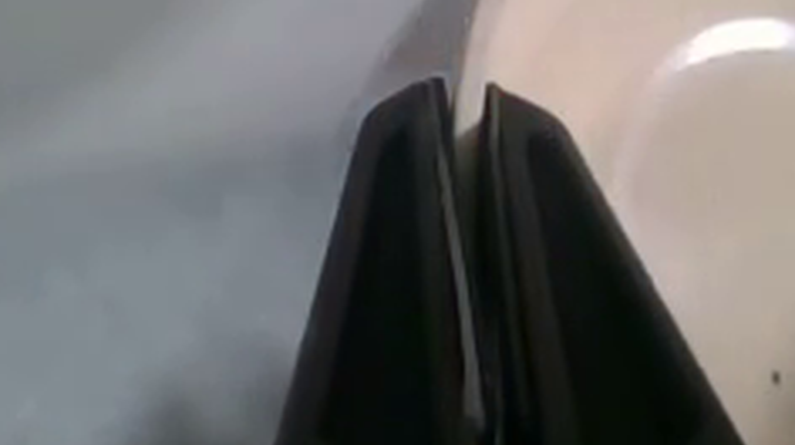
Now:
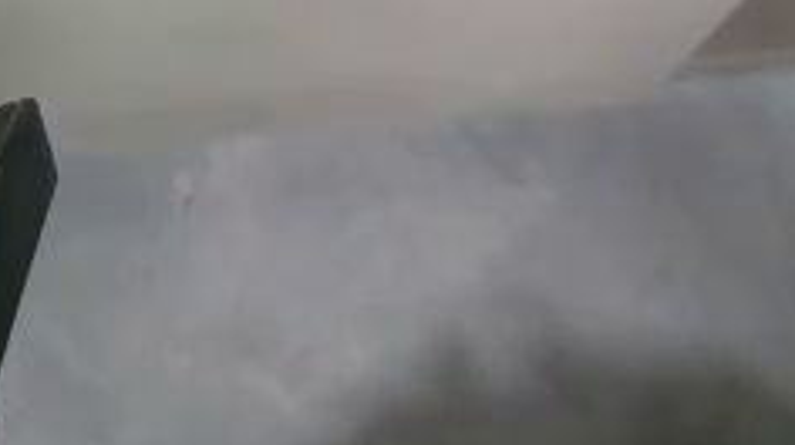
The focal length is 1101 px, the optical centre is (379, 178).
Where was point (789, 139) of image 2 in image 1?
hidden
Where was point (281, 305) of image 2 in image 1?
out of view
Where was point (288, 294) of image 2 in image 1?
out of view
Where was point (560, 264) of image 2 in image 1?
[274, 304]
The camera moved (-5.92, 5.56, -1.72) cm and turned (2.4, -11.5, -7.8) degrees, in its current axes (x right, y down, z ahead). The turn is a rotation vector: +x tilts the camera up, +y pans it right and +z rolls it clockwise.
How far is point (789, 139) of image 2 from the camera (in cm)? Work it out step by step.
In image 1: hidden, so can't triangulate
Estimated depth ≈ 78.1 cm
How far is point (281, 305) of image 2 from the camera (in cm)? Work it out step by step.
In image 1: out of view, so can't triangulate
Estimated depth ≈ 73.0 cm
